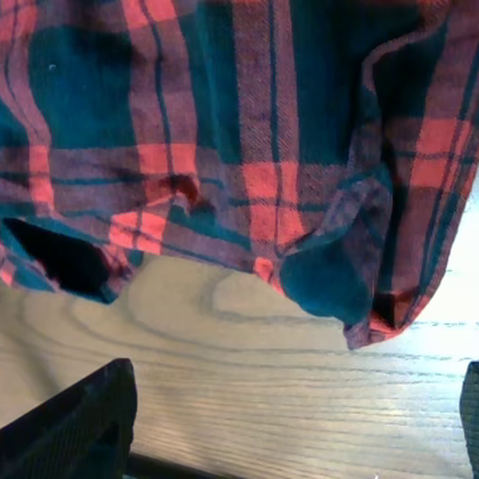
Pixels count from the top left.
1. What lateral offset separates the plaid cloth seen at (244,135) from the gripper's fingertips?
1.9 cm left
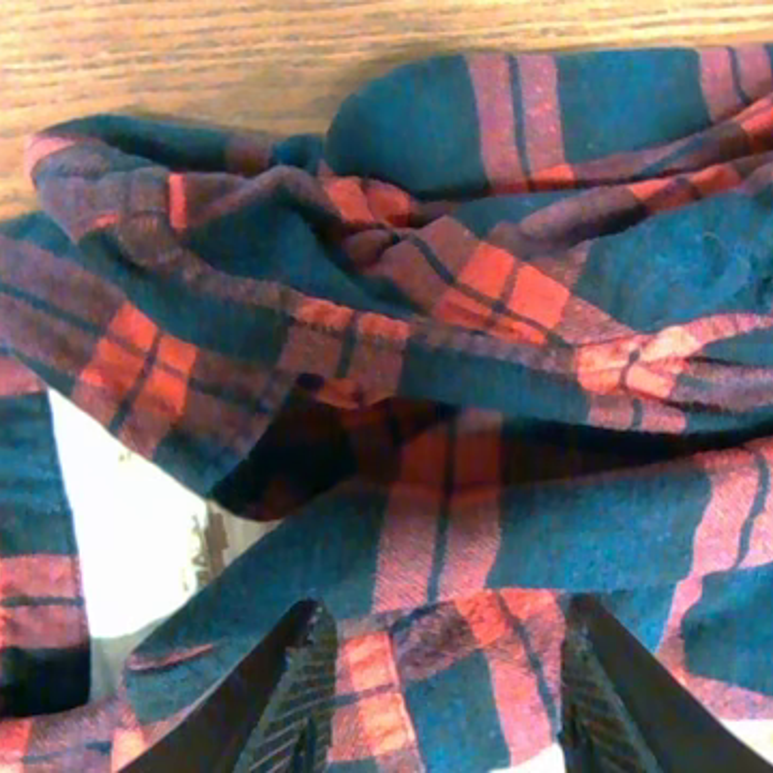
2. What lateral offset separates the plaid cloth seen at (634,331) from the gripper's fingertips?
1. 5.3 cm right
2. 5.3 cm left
1.
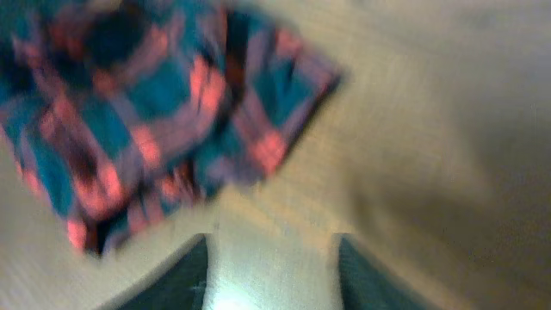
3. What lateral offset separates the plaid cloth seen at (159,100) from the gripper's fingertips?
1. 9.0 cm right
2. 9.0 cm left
2.
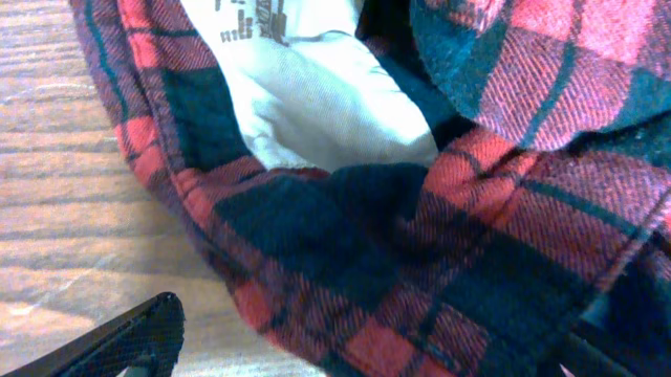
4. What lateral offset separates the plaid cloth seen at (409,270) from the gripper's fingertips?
1.8 cm right
